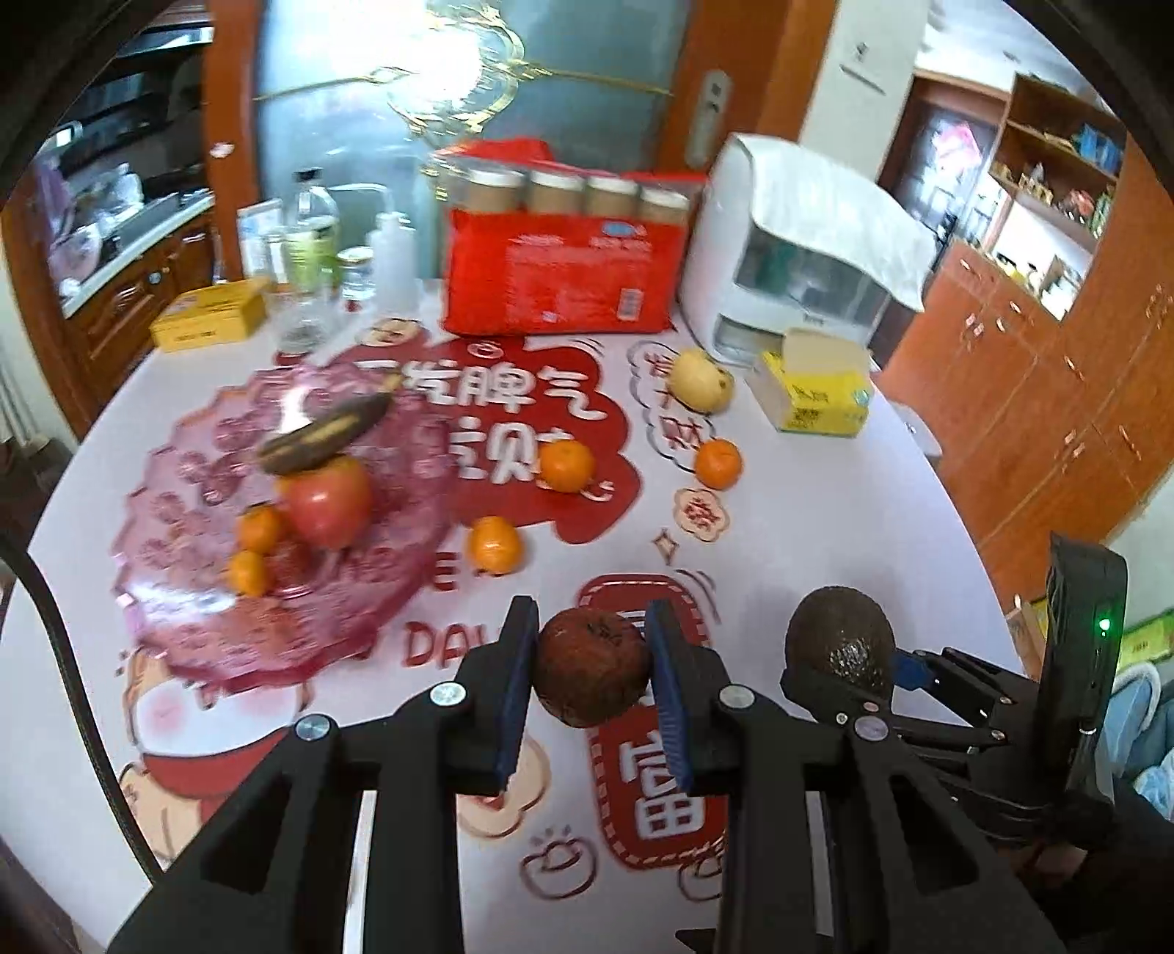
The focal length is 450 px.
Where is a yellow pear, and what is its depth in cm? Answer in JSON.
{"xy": [701, 380], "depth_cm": 43.2}
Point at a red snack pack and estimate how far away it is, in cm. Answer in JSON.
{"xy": [562, 272], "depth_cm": 45.4}
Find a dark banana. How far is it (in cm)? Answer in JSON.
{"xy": [327, 441], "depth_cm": 26.0}
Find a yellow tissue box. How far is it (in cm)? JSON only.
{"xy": [815, 393], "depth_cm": 45.3}
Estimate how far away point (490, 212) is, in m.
0.383
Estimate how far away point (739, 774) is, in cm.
6.3
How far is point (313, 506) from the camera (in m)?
0.255
